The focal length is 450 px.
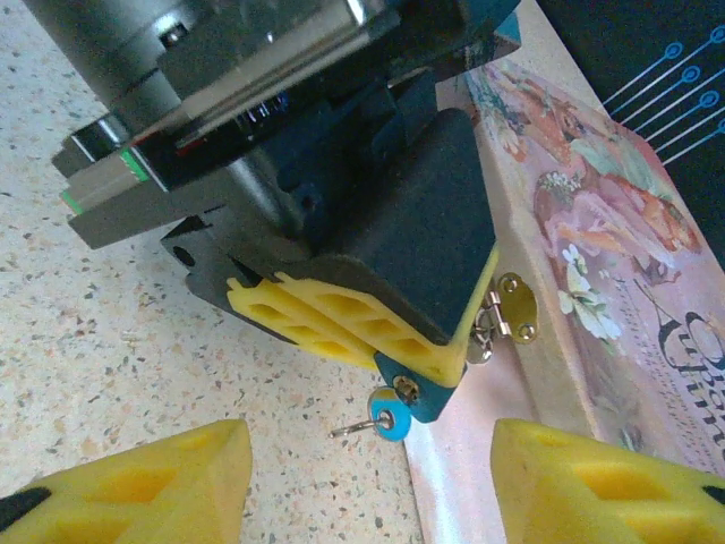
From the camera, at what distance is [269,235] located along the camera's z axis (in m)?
0.07

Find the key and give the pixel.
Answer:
[380,423]

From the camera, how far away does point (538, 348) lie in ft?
0.44

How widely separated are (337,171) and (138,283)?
0.353 feet

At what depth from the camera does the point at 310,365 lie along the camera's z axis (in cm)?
17.9

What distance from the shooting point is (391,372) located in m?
0.12

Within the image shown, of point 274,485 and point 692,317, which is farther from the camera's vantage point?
point 692,317

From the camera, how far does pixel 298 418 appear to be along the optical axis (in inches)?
6.52

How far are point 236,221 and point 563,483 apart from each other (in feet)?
0.21

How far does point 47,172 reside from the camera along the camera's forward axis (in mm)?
156

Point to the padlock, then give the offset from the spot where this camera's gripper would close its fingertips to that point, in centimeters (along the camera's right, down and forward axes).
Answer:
(425,391), offset (1.5, -0.3, 2.8)

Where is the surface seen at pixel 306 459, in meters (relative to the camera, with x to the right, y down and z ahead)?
(-0.021, 0.066, 0.161)

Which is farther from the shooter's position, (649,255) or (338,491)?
(649,255)

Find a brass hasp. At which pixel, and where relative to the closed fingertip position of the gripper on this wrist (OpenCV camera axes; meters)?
[518,306], offset (0.047, -0.025, 0.045)

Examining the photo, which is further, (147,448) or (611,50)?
(611,50)

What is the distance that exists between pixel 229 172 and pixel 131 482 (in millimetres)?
53

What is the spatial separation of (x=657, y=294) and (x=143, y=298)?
0.660 ft

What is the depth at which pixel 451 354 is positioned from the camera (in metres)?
0.10

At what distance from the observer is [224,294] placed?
0.10 m

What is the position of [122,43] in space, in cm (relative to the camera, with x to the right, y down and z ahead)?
(-3.6, -3.5, 6.6)
